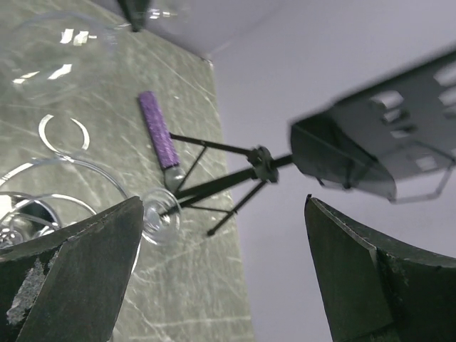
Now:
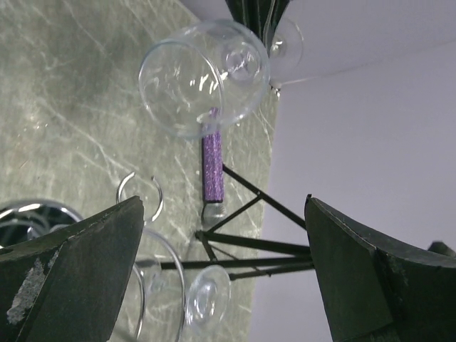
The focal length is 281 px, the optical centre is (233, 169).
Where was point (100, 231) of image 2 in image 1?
on the gripper
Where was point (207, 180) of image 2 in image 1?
[159, 149]
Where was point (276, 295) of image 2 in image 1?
[258, 238]
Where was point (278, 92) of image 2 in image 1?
[210, 63]
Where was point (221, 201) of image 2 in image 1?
[177, 164]
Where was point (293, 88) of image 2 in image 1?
[222, 54]
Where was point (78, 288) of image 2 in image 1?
on the gripper
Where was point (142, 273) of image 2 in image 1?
hidden
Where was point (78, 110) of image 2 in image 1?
[11, 110]
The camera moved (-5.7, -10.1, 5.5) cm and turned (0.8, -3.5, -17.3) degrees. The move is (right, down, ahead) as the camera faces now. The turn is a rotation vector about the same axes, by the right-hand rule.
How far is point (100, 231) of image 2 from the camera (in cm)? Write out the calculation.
Match in image 1: it moves with the camera, so can't triangulate
Depth: about 10.2 cm
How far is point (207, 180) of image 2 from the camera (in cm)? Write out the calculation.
Match in image 1: (159, 149)
Lens distortion: small
Without the rotation = (159, 149) rotated by (-0.8, 3.5, 17.3) degrees = (185, 135)
Parallax in y = 135 - 180 = -45 px
Pixels from centre = 135 - 169 = -34 px
Depth = (focal length * move down - pixels from centre * move ahead) / parallax = (281 * (-10.1) - (-34) * 5.5) / (-45) = (-2838.1 - (-187)) / (-45) = -2651.1 / (-45) = 58.9 cm
